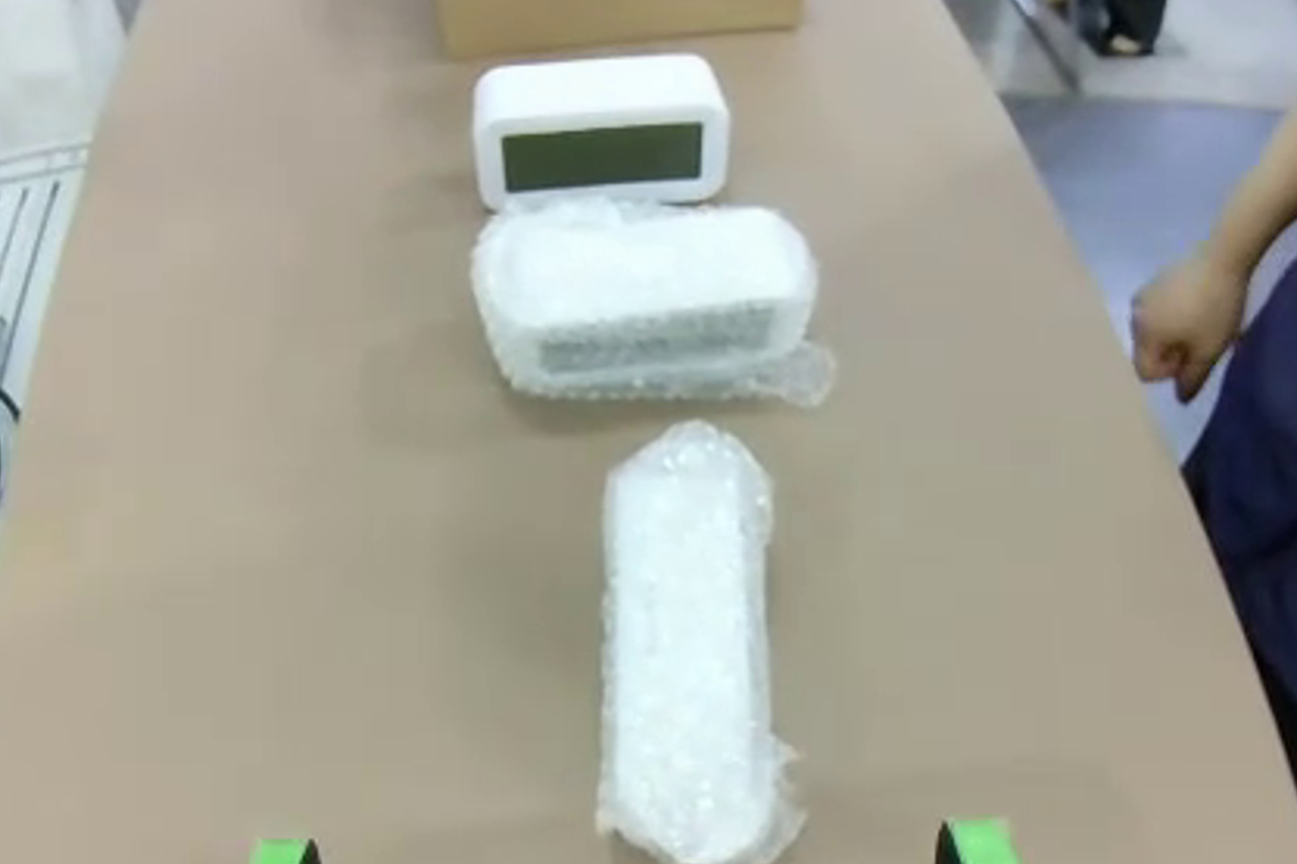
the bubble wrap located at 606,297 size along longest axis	150 millimetres
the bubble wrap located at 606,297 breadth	95 millimetres
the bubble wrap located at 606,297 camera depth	487 millimetres
